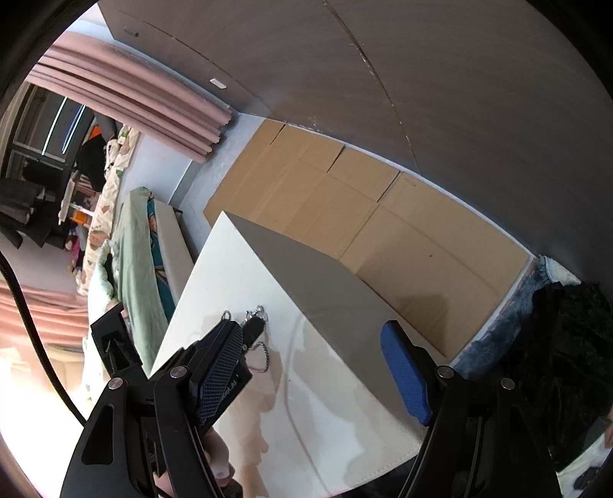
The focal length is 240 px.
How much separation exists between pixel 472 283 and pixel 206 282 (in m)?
0.56

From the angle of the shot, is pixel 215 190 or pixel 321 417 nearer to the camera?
pixel 321 417

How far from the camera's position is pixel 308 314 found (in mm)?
206

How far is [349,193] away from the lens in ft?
2.38

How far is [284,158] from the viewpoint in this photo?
956 mm

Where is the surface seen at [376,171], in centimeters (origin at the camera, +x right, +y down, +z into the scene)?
(20.7, -29.0, 68.3)

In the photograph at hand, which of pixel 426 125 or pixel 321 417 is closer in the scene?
pixel 321 417

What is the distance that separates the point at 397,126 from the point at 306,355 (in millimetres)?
499

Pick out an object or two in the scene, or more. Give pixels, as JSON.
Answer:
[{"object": "necklace", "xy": [267, 358]}]

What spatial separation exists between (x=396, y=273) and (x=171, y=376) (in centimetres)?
58.9

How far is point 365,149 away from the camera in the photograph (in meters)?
0.71

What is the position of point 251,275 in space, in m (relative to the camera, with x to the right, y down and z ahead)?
(-0.064, 0.013, 0.253)

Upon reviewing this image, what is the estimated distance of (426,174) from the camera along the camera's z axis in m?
0.56

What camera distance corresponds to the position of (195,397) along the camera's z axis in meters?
0.07

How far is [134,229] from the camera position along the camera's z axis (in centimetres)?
88.9

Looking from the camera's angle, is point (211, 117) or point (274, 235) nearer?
point (274, 235)

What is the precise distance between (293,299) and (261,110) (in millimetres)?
1184

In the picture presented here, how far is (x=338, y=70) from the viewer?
357 mm
